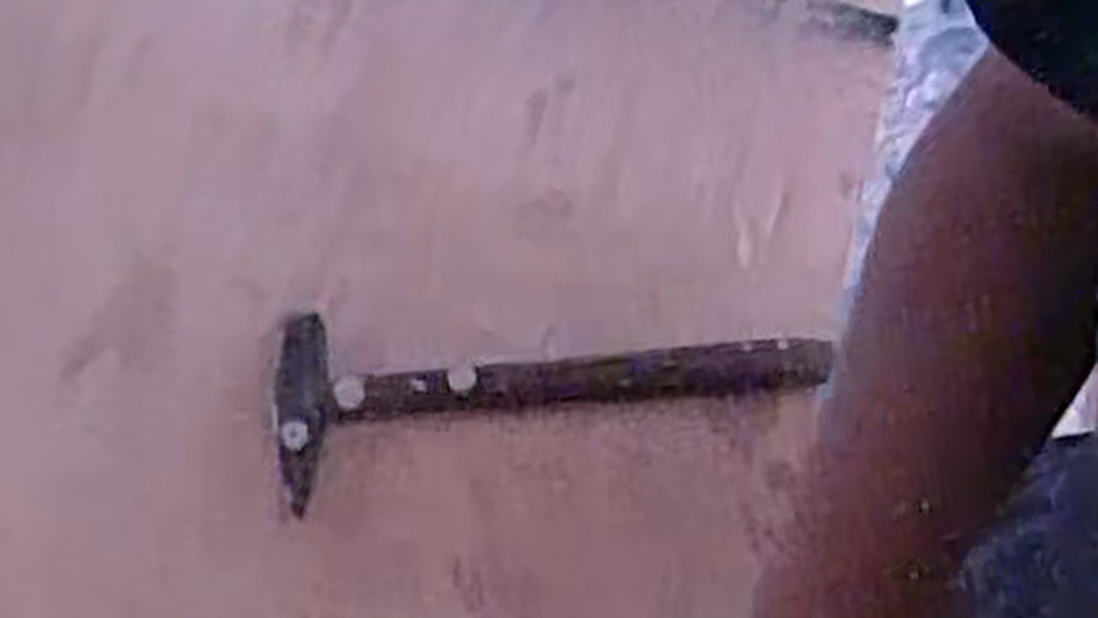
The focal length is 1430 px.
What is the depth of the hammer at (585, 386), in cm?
71.9
